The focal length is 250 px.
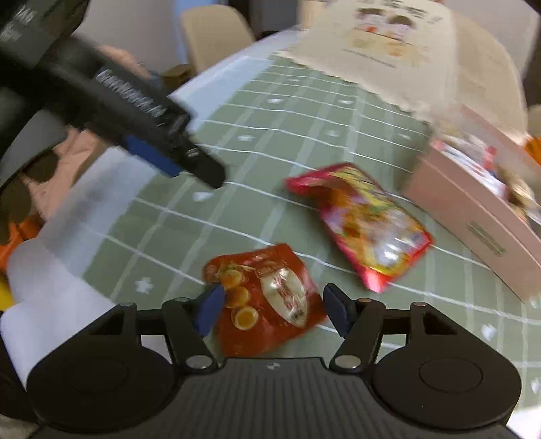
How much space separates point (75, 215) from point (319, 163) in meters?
0.273

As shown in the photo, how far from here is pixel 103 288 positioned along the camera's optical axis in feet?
0.559

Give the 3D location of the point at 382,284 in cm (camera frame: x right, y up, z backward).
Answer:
(7.9, -4.1, -16.8)

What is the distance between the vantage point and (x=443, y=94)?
30.3cm

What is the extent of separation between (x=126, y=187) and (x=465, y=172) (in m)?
0.328

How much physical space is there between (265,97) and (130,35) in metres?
2.022

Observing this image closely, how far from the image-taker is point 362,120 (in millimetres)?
312

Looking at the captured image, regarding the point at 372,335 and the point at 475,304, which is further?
the point at 475,304

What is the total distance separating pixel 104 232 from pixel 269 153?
7.38 inches

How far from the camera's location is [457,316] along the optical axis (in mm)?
159

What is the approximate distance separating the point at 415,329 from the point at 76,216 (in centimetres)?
30.1

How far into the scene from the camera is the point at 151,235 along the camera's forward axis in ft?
0.657

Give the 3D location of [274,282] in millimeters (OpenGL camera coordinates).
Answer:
(0, -30, -136)

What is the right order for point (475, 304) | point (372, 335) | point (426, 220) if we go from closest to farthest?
1. point (372, 335)
2. point (475, 304)
3. point (426, 220)

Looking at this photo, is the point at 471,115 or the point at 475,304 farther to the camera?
the point at 471,115

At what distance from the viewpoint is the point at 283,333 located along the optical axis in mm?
128

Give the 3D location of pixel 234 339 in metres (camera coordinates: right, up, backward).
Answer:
(-0.021, -0.059, -0.124)

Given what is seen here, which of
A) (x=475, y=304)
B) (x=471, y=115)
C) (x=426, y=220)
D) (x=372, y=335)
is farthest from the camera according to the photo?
(x=471, y=115)

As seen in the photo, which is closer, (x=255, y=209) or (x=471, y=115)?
(x=255, y=209)

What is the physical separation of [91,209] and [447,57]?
0.566 metres

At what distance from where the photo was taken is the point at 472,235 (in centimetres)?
18.6

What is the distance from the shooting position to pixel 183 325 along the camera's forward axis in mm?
74

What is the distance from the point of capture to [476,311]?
160 mm
